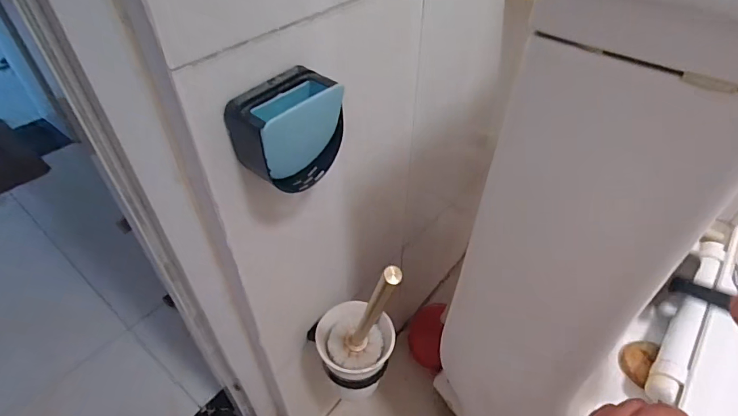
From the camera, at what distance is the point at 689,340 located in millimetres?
441

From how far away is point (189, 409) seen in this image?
2.475ft

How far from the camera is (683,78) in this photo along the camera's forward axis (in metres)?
0.214

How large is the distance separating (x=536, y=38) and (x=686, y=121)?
93 millimetres

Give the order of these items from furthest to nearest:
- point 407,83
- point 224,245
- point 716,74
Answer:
point 407,83 > point 224,245 > point 716,74

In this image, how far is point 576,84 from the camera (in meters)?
0.251

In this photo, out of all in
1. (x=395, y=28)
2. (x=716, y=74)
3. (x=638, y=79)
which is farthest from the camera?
(x=395, y=28)

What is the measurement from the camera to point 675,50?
0.685ft

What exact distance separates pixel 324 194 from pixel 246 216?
0.105 meters

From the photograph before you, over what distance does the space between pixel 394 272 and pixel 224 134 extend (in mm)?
173

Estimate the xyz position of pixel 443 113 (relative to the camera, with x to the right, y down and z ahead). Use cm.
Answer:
(10.9, -13.7, 61.4)

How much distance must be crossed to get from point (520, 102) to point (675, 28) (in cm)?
9.3

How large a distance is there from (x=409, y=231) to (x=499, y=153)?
1.450 feet

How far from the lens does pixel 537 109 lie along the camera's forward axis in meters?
0.277

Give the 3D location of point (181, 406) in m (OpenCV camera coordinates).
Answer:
(-0.336, 0.355, 0.757)

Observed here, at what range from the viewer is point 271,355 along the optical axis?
0.556 meters

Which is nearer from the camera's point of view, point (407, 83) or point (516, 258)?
point (516, 258)

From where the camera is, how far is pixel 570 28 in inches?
9.19

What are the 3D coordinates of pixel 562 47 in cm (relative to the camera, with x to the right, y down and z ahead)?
(11.2, -9.3, 24.4)

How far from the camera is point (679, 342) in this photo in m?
0.443

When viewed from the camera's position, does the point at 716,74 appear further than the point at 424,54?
No

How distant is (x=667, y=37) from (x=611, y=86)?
0.118ft
